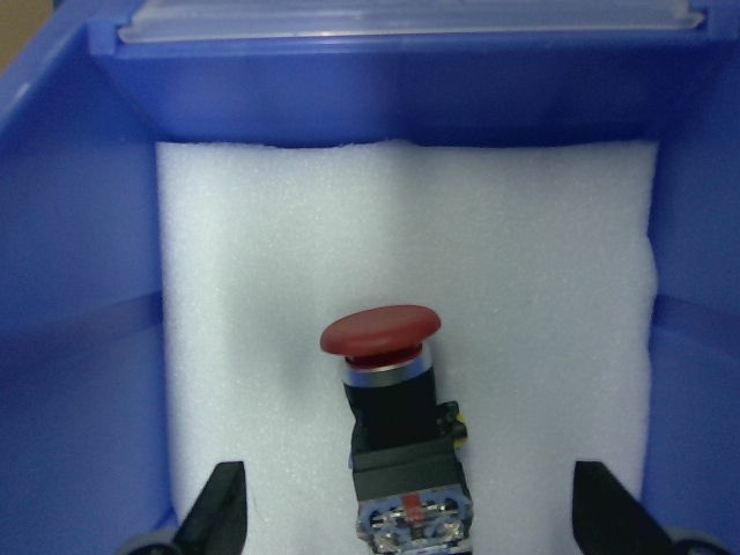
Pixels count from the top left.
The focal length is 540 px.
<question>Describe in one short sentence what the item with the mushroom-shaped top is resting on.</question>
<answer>It is resting on a white foam sheet inside a blue bin.</answer>
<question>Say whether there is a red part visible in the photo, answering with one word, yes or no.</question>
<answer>Yes</answer>
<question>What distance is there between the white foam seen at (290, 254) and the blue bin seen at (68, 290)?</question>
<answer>71 millimeters.</answer>
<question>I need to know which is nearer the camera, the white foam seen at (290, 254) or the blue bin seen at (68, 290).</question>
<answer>The blue bin.</answer>
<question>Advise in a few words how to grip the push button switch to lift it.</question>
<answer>Grip the black body from both sides.</answer>
